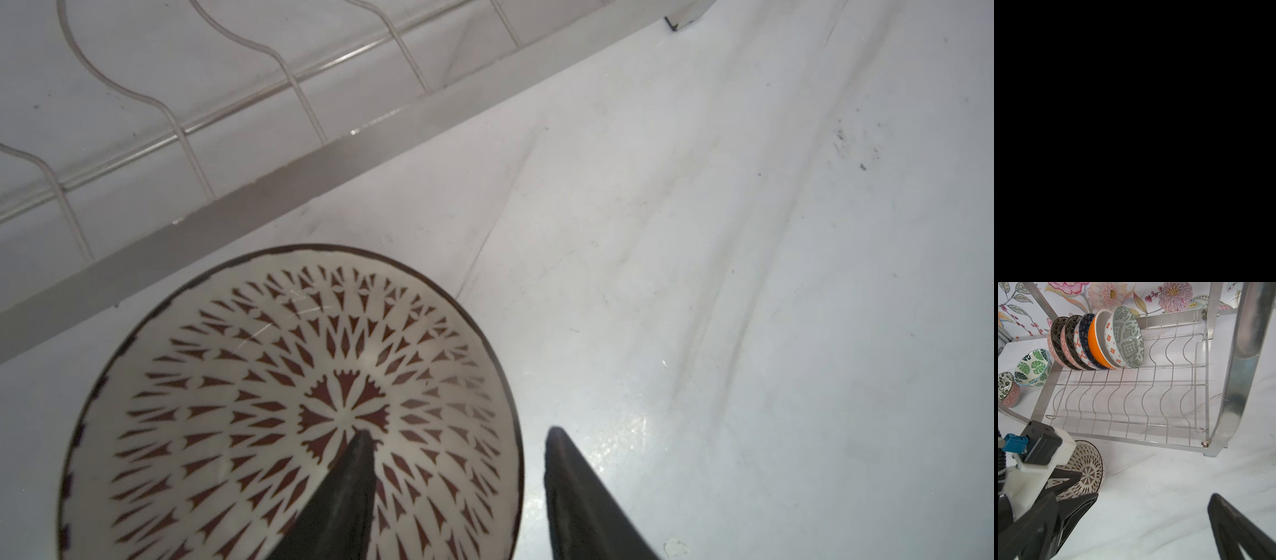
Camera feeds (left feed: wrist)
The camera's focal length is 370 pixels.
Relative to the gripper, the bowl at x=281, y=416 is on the left.
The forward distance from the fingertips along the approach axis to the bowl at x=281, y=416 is 3 cm.
